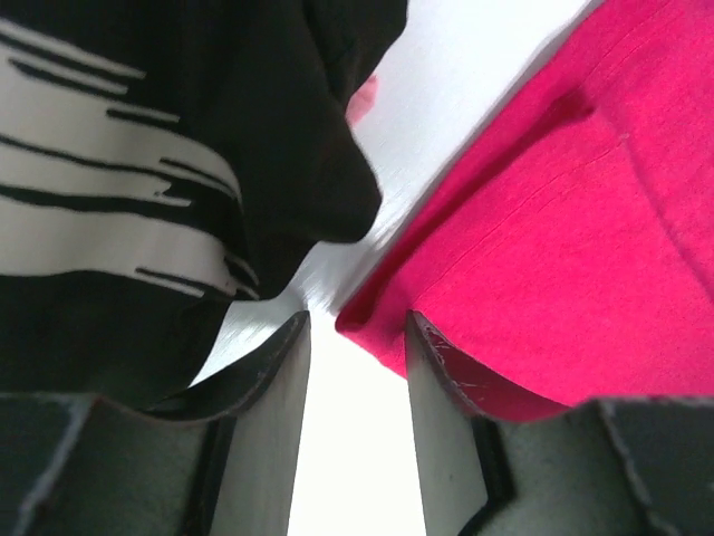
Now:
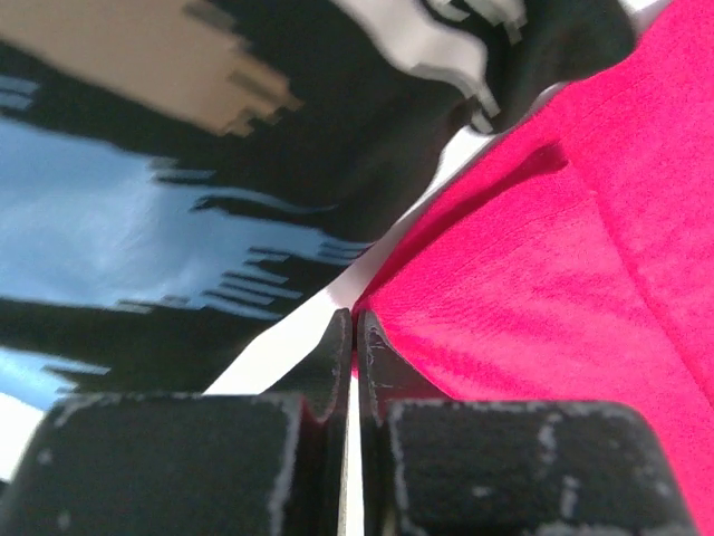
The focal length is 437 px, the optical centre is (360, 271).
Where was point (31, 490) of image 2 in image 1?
on the gripper
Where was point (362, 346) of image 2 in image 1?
on the gripper
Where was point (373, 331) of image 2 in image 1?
on the gripper
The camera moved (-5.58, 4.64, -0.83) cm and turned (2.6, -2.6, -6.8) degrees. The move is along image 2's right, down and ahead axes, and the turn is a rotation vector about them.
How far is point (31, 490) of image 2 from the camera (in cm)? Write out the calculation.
In image 1: it moves with the camera, so can't triangulate
Estimated depth: about 3.1 cm
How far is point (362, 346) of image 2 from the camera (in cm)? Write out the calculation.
In image 1: it moves with the camera, so can't triangulate
Estimated depth: about 11.2 cm
